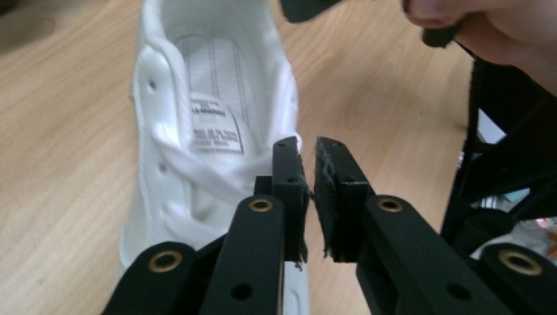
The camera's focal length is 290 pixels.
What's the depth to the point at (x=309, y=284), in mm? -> 199 millimetres
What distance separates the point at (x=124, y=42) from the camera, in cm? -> 21.5 centimetres
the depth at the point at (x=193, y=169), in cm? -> 12.1 centimetres
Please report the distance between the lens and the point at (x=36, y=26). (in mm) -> 194 millimetres
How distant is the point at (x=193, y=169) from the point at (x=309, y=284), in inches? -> 5.0 inches
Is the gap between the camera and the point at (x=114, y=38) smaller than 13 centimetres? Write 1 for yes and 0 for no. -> 0
